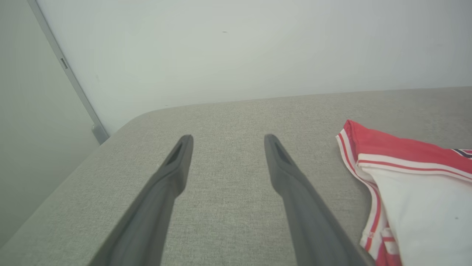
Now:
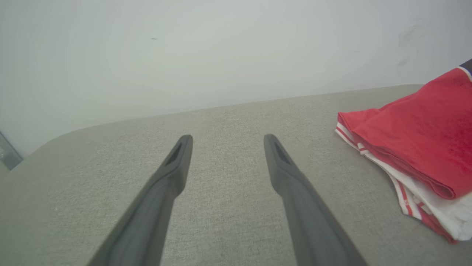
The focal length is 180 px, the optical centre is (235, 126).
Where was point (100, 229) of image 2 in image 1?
[197, 183]
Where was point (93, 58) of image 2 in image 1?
[172, 49]
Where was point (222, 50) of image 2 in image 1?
[287, 42]
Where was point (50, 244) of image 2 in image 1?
hidden
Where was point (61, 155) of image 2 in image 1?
[151, 127]
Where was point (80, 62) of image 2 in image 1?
[161, 52]
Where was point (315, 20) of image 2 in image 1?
[389, 11]
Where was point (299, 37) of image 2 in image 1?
[370, 29]
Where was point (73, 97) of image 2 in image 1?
[152, 83]
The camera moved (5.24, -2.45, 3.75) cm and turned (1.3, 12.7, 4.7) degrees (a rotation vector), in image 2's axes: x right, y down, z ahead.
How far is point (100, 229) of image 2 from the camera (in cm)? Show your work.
Same point in image 1: (197, 183)
Lens distortion: too large to triangulate
Depth by eye ≈ 19.4 cm
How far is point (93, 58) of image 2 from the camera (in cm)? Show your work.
Same point in image 1: (172, 49)
Lens distortion: too large to triangulate
Depth by eye ≈ 50.7 cm
